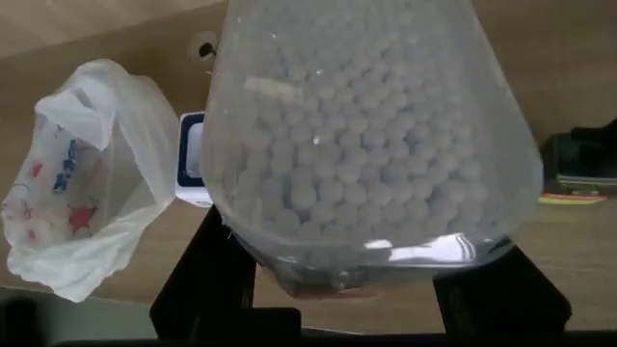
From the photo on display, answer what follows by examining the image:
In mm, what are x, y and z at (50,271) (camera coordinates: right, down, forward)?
(-302, 120, 365)

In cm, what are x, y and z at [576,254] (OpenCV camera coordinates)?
(25.1, 7.8, 28.2)

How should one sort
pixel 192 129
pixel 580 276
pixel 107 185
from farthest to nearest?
pixel 107 185 → pixel 192 129 → pixel 580 276

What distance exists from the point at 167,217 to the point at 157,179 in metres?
0.078

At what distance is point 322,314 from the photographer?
33.3cm

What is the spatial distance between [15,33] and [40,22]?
0.329 feet

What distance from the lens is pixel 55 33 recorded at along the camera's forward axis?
0.639 meters

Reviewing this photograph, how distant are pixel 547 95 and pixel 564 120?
0.104 feet

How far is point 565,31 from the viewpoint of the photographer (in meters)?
0.345

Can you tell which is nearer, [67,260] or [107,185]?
[67,260]

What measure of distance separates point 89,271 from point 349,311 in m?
0.308

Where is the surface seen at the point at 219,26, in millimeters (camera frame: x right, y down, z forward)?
(-146, -247, 530)

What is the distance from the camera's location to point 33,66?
27.46 inches

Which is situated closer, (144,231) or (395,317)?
(395,317)

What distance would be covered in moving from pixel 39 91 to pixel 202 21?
0.412 meters

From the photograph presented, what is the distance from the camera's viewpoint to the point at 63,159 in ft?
1.581

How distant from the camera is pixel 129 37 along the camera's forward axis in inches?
23.79

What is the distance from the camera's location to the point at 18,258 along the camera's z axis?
375mm

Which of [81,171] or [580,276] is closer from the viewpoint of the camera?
[580,276]

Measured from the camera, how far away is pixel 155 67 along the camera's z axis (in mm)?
549

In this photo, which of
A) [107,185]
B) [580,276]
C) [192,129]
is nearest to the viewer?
[580,276]

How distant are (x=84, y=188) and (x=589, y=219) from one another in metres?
0.655

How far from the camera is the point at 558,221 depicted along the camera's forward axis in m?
0.293
